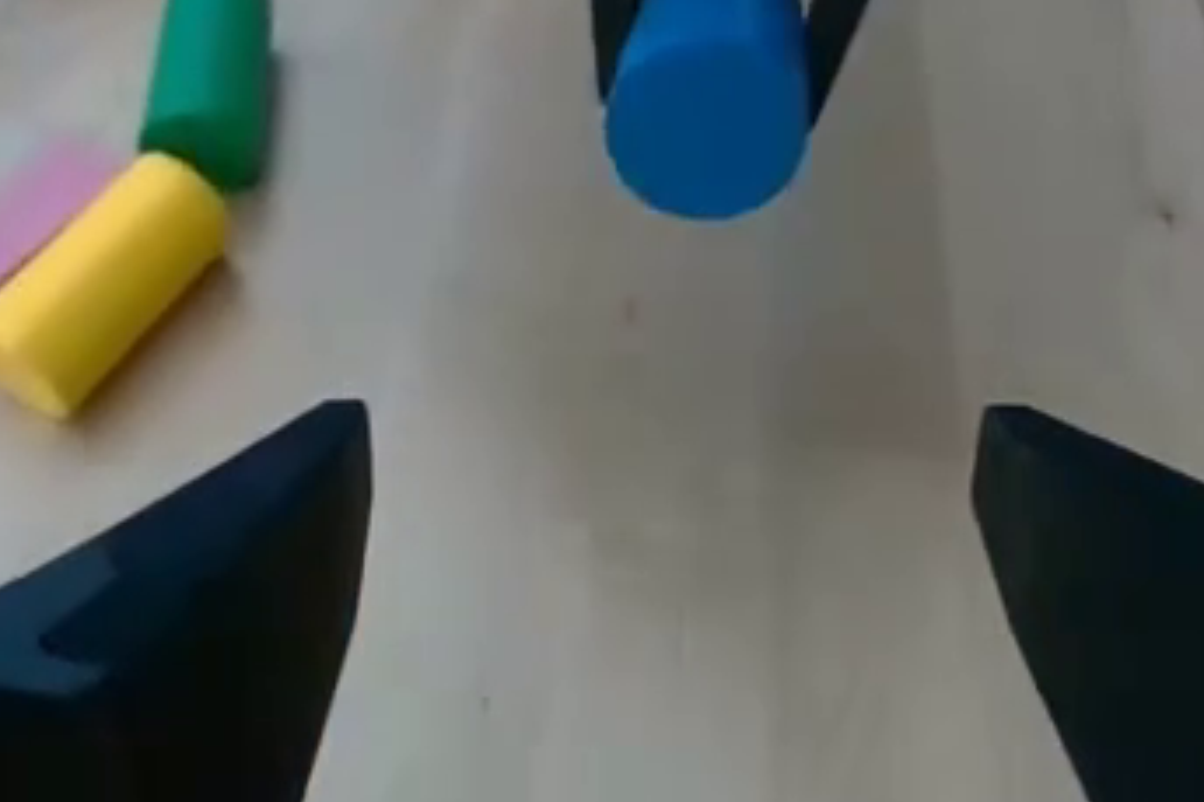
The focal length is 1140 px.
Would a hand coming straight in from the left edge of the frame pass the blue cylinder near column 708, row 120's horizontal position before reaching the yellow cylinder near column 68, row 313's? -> no
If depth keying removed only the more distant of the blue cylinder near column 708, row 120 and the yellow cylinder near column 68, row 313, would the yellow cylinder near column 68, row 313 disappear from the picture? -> yes
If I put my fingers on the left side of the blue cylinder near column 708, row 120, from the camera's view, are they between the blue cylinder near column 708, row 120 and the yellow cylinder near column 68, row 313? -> yes
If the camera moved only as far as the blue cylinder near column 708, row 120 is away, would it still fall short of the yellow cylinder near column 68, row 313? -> yes
